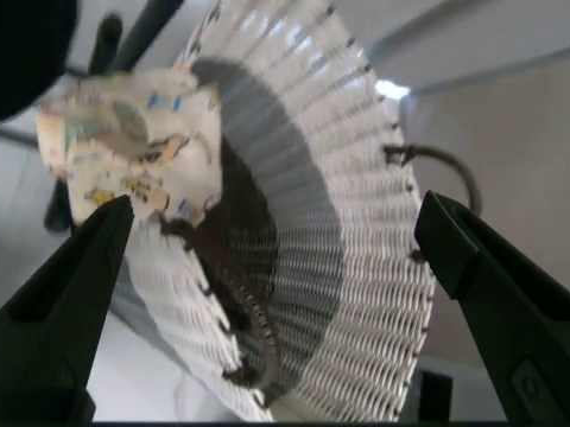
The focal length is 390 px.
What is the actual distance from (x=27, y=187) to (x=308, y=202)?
1.494ft

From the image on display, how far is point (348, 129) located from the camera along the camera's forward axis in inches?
19.74

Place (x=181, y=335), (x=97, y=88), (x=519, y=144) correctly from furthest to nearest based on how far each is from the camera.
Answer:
(x=519, y=144), (x=181, y=335), (x=97, y=88)

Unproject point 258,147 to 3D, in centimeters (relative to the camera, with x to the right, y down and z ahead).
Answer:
(-4.5, -10.7, 62.3)

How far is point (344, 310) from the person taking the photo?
22.06 inches

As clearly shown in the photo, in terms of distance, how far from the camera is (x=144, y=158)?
0.243m

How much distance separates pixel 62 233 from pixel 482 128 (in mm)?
1051

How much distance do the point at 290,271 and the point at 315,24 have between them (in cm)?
39.4

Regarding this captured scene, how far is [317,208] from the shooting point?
23.95 inches

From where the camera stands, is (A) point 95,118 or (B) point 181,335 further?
(B) point 181,335

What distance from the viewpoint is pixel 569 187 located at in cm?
92.3

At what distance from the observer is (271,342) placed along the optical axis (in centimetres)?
24.5

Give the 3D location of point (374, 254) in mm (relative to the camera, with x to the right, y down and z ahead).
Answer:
(122, 57, 544)

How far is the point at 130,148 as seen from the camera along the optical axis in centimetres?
24.4

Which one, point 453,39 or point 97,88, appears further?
point 453,39

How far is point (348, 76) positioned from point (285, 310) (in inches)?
14.79

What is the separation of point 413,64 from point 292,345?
0.899m

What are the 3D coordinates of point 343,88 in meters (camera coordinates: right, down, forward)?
(0.069, -0.150, 0.470)

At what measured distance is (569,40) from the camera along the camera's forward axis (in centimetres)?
96.9

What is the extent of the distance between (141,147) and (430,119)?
3.649ft

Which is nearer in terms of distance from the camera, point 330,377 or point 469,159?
point 330,377

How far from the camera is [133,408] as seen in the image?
67.4 centimetres

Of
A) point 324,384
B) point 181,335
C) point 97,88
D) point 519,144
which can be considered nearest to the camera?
point 97,88
